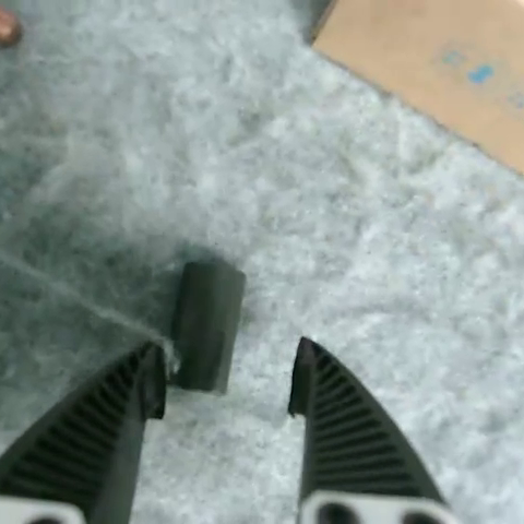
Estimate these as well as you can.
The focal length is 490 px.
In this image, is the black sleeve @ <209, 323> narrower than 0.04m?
Yes
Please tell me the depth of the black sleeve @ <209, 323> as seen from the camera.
The black sleeve @ <209, 323> appears at a camera distance of 12.9cm.
